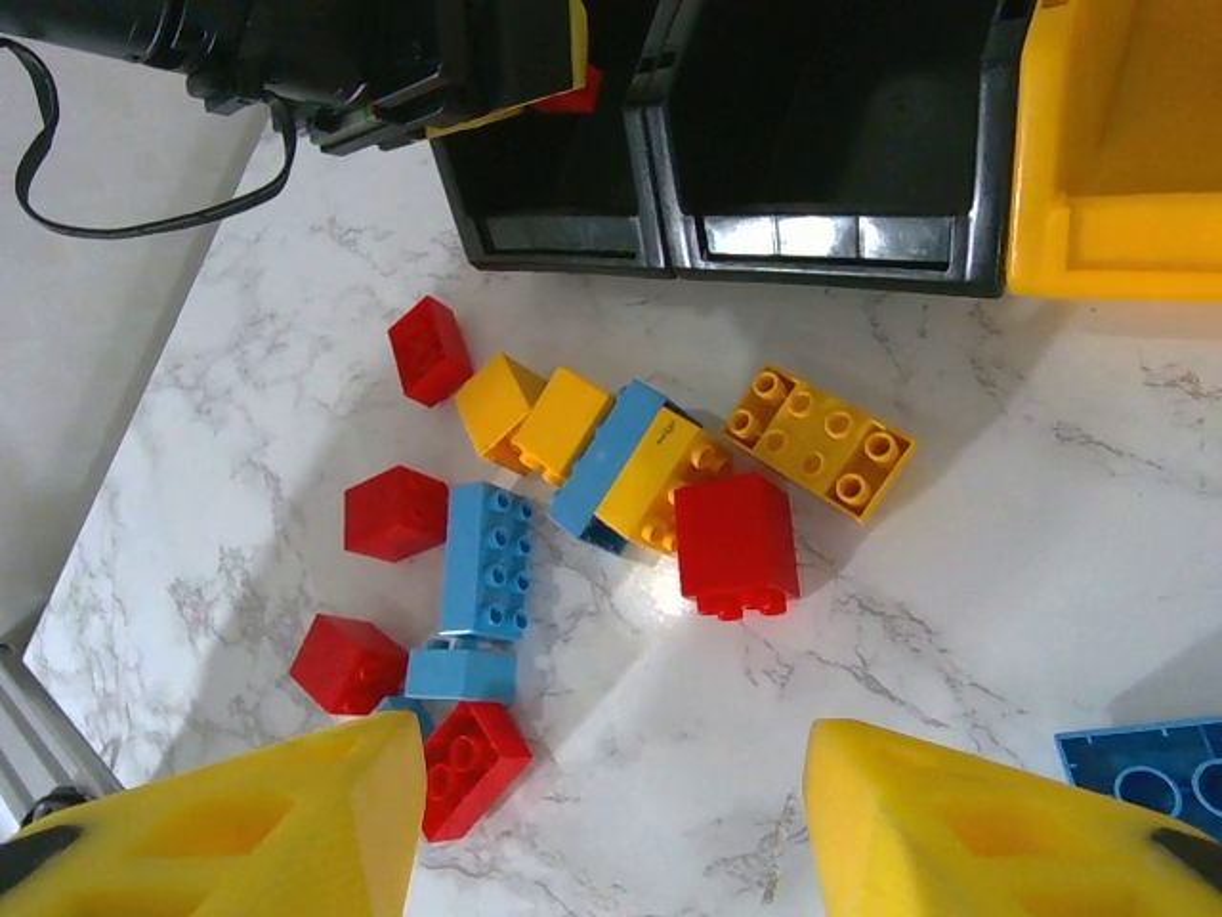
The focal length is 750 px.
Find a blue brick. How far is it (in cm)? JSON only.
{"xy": [485, 583], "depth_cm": 30.6}
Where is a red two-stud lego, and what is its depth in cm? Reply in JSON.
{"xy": [732, 520], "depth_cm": 25.0}
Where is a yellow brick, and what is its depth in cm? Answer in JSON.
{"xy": [569, 409], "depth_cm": 30.4}
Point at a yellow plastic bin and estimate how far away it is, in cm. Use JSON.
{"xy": [1117, 163], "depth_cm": 24.3}
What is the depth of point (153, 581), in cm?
50.2
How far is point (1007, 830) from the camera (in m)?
0.071
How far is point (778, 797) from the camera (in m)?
0.246
